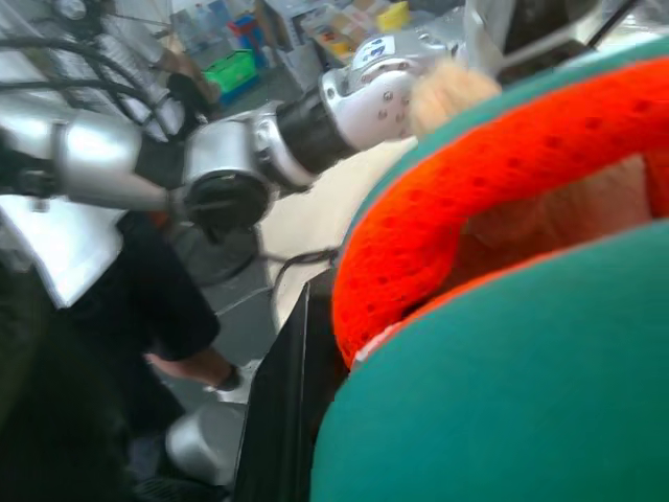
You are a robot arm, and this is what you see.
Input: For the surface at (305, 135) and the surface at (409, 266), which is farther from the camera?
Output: The surface at (305, 135)
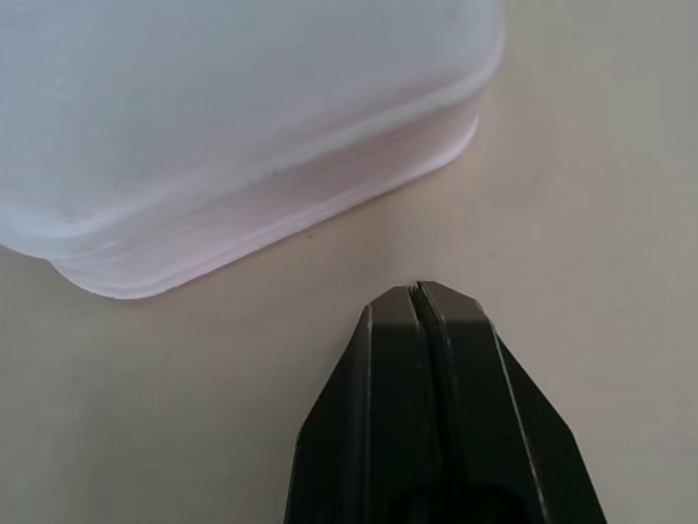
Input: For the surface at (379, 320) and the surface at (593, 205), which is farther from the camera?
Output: The surface at (593, 205)
